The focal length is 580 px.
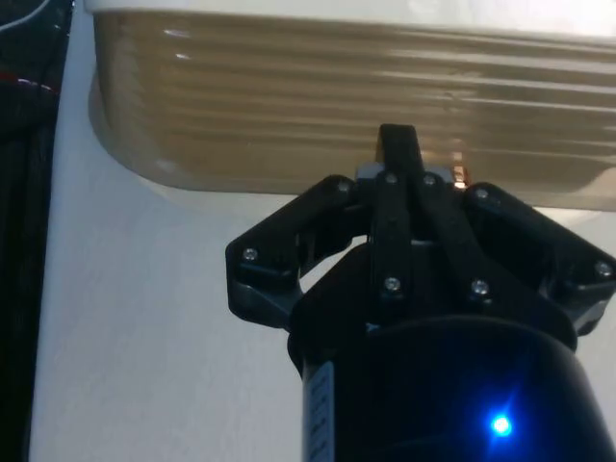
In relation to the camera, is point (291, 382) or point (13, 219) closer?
point (291, 382)

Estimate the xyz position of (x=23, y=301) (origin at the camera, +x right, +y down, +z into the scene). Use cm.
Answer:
(-60.5, 12.8, 124.8)

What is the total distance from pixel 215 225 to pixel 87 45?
0.593 feet

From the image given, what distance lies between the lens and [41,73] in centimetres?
124.2

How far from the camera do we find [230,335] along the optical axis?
1.865 ft

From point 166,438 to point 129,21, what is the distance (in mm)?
483

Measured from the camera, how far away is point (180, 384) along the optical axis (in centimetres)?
58.5

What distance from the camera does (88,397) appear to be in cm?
58.6

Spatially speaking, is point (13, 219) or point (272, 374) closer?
point (272, 374)

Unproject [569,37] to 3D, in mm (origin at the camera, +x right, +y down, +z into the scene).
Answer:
(98, -77, 223)

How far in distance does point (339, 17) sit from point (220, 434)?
49.2 cm

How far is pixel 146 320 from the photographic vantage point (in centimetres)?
56.1

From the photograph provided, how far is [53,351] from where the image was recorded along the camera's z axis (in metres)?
0.569

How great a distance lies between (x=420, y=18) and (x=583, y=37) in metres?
0.063

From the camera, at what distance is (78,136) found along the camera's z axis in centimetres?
50.4

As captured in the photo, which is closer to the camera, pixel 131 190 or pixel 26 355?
pixel 131 190

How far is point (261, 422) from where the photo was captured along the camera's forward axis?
0.603m
